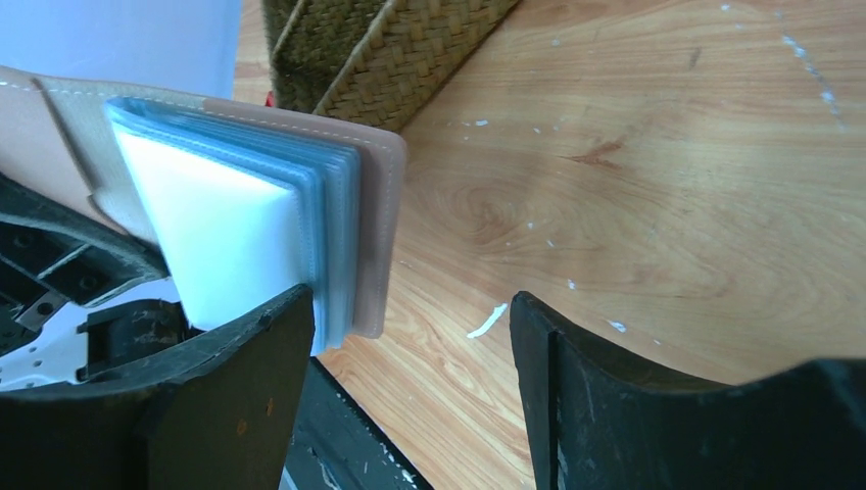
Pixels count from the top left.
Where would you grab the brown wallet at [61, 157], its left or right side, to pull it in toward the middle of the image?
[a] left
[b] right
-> b
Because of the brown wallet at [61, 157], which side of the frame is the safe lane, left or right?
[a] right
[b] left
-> a
